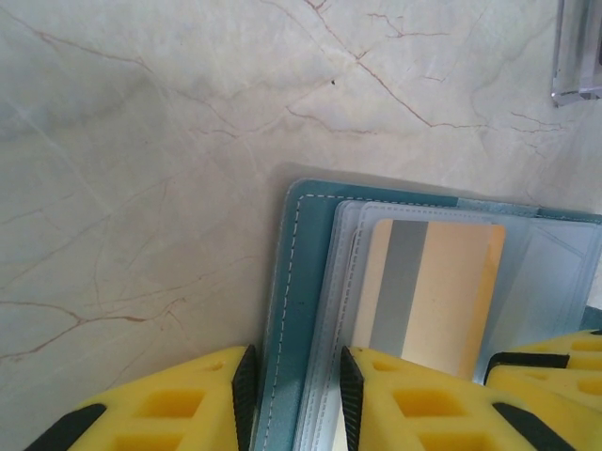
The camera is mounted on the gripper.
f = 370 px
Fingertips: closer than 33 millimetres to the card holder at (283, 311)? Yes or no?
yes

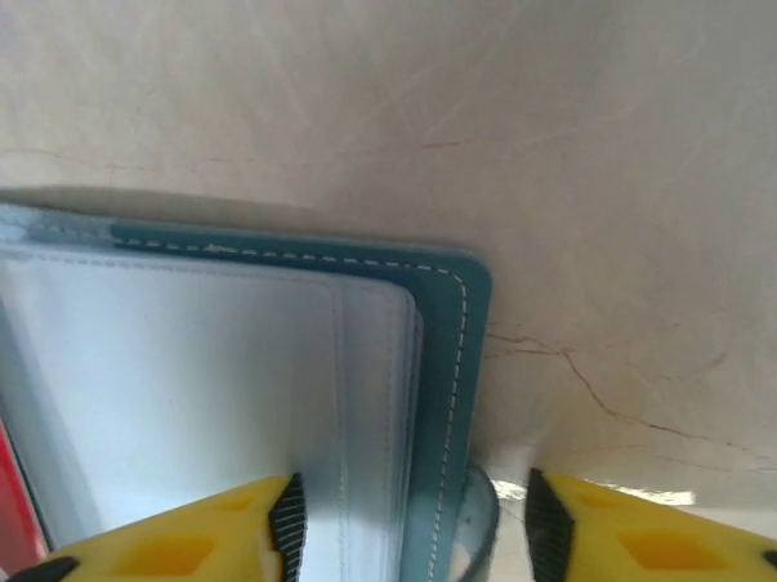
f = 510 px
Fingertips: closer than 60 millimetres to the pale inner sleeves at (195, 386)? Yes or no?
yes

